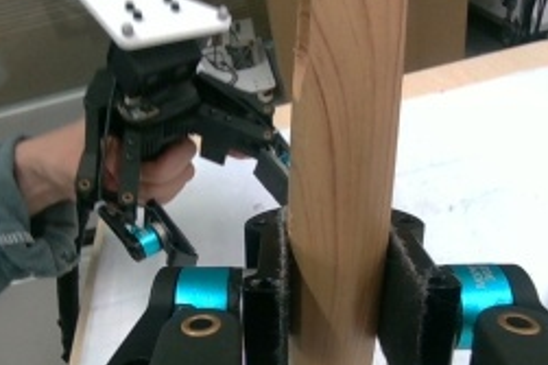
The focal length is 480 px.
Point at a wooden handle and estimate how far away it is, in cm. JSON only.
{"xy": [350, 29], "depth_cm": 7.4}
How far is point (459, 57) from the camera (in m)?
1.905
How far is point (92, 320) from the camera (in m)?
0.356
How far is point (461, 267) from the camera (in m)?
0.086
